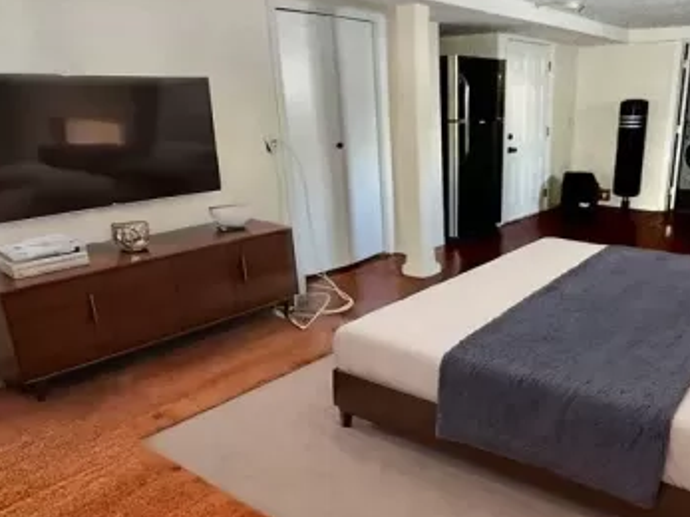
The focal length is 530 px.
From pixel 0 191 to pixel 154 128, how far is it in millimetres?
814

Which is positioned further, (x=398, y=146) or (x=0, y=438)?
(x=398, y=146)

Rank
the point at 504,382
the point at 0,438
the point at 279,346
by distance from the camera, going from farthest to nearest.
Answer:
the point at 279,346, the point at 0,438, the point at 504,382

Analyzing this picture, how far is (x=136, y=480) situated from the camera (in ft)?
7.41

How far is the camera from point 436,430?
1.97 m

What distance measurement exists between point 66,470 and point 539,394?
1.88 meters

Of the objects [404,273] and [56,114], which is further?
[404,273]

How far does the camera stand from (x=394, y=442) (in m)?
2.30

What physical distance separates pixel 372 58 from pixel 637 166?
353 cm

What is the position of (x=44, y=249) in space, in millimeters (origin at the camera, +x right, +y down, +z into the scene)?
(-1395, -55, 2888)

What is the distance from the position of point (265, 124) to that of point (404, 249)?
4.75ft

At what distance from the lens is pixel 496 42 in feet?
16.5

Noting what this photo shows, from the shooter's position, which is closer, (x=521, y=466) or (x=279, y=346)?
(x=521, y=466)

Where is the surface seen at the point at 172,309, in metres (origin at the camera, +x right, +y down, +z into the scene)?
(-0.89, 0.27, 3.15)

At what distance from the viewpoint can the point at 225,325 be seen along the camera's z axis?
3.64 metres

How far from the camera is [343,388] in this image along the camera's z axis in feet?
7.62

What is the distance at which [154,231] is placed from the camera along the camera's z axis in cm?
357

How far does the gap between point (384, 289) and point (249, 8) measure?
214 centimetres

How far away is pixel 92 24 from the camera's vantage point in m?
3.12

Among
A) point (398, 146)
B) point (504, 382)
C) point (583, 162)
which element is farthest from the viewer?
point (583, 162)

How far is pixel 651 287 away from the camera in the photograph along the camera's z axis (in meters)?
2.29

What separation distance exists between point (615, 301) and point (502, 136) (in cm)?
333

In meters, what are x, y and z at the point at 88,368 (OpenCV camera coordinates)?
(-1.33, 0.59, 3.21)
